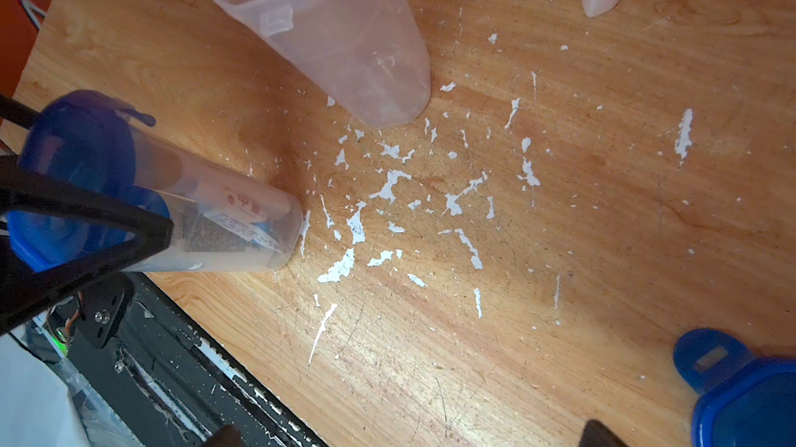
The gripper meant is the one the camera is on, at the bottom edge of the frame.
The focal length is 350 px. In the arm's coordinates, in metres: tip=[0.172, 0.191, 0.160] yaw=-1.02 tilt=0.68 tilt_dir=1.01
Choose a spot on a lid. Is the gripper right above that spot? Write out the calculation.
Lid: at (80, 142)
Spot straight below the gripper: (488, 354)
Gap right in the image ≈ -0.161 m
Gap up in the image ≈ 0.099 m
Image right, in the arm's axes = (cos(yaw), sin(yaw)) = (cos(-1.02), sin(-1.02)) = (0.523, -0.852)
Image up, in the arm's axes = (-sin(yaw), cos(yaw)) = (0.852, 0.523)
Move = gap right × image right + gap up × image up = -0.161 × (0.523, -0.852) + 0.099 × (0.852, 0.523) = (0.000, 0.189) m
Target = tip + move = (0.172, 0.191) + (0.000, 0.189) = (0.172, 0.380) m
Distance to move = √(0.000² + 0.189²) = 0.189 m
Lined up (within 0.02 m)? 0.189 ≥ 0.02, so no
